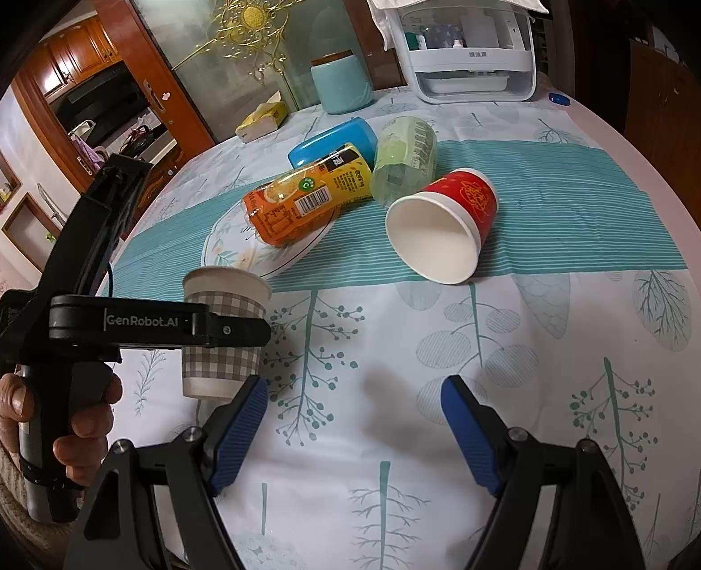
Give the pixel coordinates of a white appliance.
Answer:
(470,50)

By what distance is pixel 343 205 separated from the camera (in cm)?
28.8

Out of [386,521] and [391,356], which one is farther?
[391,356]

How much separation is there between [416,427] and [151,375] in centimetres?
28.0

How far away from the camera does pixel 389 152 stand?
22.0 cm

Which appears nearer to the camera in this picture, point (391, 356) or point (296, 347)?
point (391, 356)

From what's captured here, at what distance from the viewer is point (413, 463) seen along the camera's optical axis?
13.2cm

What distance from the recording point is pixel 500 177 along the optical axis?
0.249 meters

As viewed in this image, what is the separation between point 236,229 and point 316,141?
5.88 inches

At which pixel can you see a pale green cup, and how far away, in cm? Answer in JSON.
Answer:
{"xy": [405, 158], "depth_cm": 20.9}

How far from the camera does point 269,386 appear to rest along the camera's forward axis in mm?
191

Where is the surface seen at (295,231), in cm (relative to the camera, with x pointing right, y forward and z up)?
(-5.5, 26.7, 5.4)

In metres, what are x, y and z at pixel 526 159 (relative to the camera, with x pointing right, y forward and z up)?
(0.211, 0.256, 0.156)

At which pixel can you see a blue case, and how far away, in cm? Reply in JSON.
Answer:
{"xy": [331, 140], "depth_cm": 28.2}

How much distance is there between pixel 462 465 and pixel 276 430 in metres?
0.125

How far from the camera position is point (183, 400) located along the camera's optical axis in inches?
8.06

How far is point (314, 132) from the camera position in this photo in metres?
0.462

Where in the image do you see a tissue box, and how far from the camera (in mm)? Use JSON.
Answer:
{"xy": [262, 122], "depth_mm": 537}

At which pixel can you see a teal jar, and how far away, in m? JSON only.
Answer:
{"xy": [342, 84], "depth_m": 0.436}

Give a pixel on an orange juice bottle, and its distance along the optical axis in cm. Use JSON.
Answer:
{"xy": [309, 198], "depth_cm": 24.3}

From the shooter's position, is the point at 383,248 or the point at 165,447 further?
the point at 383,248

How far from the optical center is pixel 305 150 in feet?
0.945

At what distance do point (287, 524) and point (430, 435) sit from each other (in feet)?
0.371
